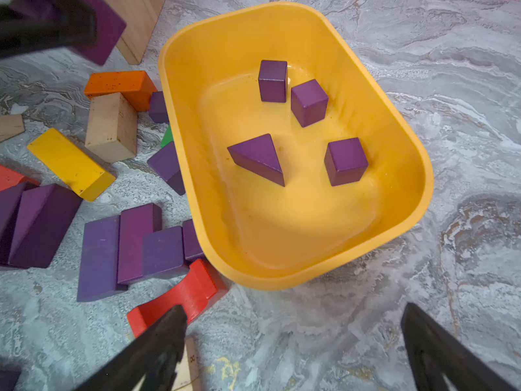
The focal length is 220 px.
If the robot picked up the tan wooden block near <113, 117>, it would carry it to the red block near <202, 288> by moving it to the right in the frame.
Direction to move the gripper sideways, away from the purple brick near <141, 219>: right.
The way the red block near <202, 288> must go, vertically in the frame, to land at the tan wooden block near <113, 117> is up.
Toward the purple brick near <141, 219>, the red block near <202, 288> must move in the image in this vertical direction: up.
